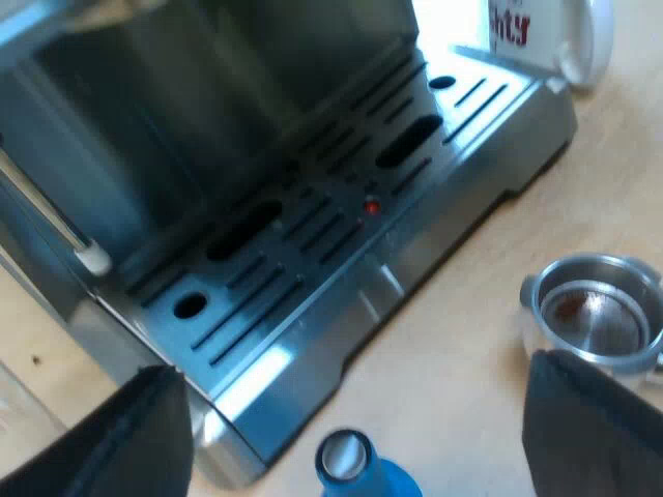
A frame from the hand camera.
Question: Given the spot at pixel (165, 480) and the pale wooden bench @ (466, 395), return the one closer to the camera.
Answer: The nearer one is the spot at pixel (165, 480).

Question: The steel espresso machine @ (207, 114) — depth?
Answer: It's about 36.6 centimeters away.

Question: I'm checking: the spot at pixel (303, 195) further than 20 centimeters from the camera?
Answer: Yep

Question: what is distance of the spot at pixel (620, 249) to the camera
Answer: Its depth is about 37.5 centimeters.

